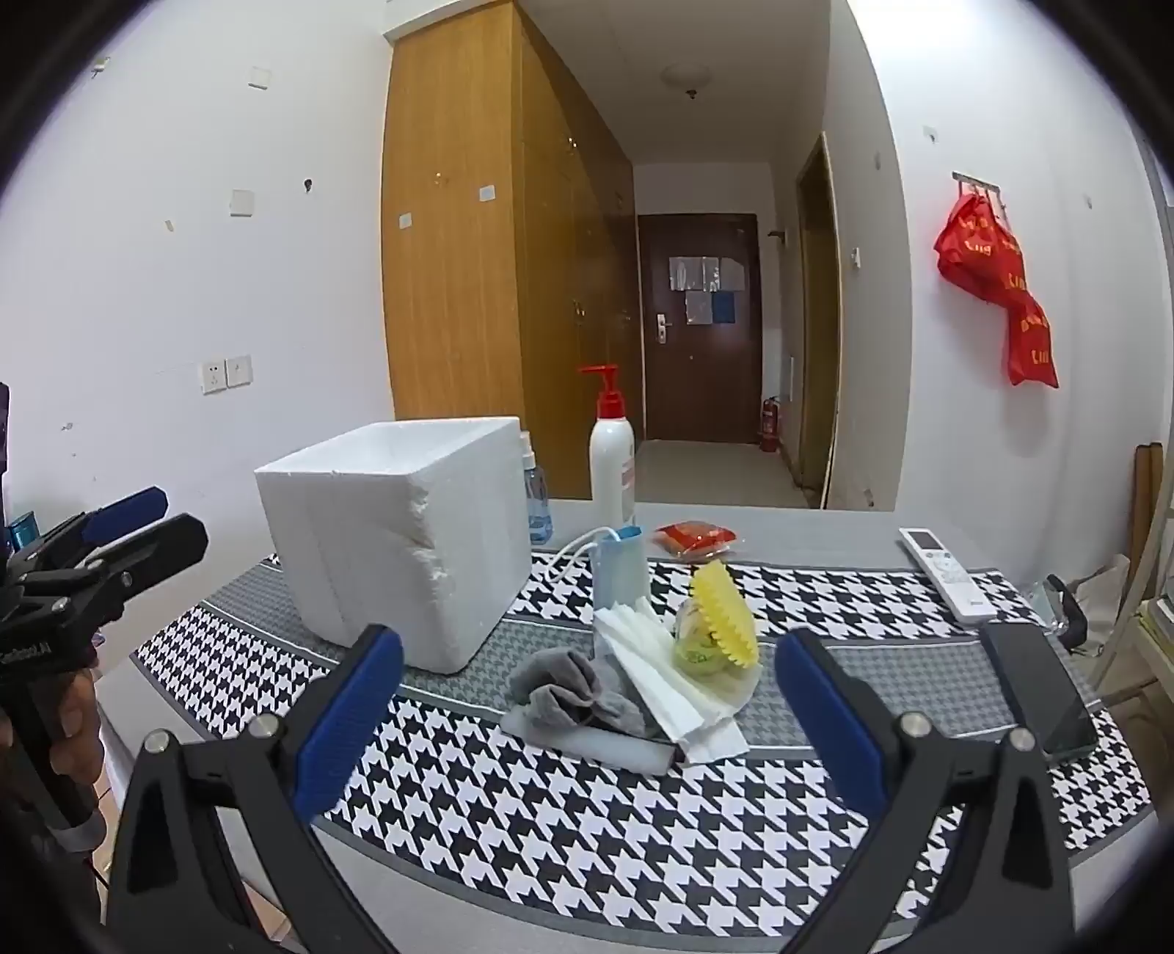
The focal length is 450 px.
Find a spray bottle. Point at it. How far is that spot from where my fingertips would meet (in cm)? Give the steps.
Where the fingertips would meet: pixel (591, 623), depth ≈ 12.9 cm
Spray bottle: pixel (613, 442), depth ≈ 43.1 cm
Forward = object depth - fingertip depth = 43.1 - 12.9 = 30.2 cm
Right of the fingertips ≈ 2.4 cm
Down from the fingertips ≈ -9.2 cm
Straight-line distance = √(forward² + right² + down²) = √(30.2² + 2.4² + (-9.2)²) = 31.7 cm
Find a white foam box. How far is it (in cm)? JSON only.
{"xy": [397, 525], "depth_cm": 26.7}
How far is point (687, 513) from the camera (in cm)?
57.5
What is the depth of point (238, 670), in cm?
29.0
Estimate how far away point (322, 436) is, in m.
1.321
